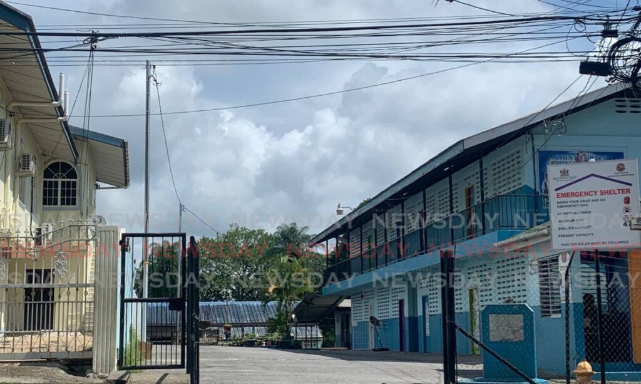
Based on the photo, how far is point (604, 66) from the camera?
16188 mm

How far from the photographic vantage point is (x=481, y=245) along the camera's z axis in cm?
2095

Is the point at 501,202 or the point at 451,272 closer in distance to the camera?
the point at 451,272

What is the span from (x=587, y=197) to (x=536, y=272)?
7016 millimetres

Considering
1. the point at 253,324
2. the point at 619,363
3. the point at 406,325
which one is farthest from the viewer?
the point at 253,324

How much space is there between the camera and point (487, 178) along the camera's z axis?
23656 mm

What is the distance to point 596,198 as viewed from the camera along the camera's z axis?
12781 mm

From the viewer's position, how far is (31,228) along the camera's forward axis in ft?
71.7

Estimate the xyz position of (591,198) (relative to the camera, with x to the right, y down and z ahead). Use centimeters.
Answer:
(419, 11, 1280)

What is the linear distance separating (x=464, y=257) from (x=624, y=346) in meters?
6.27

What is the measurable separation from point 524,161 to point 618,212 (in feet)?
27.8

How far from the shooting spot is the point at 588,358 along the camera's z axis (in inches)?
653

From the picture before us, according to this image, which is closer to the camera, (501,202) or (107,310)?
(107,310)

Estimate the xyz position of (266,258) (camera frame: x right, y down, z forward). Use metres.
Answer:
(-3.77, 4.68, 58.34)

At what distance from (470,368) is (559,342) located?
2.01 meters

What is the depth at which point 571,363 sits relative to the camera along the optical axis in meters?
17.2

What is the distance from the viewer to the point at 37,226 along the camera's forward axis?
22.7 m

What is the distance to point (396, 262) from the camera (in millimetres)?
28312

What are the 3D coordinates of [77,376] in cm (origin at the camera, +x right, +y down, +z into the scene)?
(-364, 276, 1240)

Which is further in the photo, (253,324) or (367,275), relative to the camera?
(253,324)

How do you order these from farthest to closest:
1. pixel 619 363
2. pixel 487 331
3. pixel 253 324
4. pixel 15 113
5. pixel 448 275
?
pixel 253 324 > pixel 15 113 > pixel 619 363 > pixel 487 331 > pixel 448 275

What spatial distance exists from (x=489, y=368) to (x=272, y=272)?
32.0m

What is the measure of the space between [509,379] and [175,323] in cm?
814
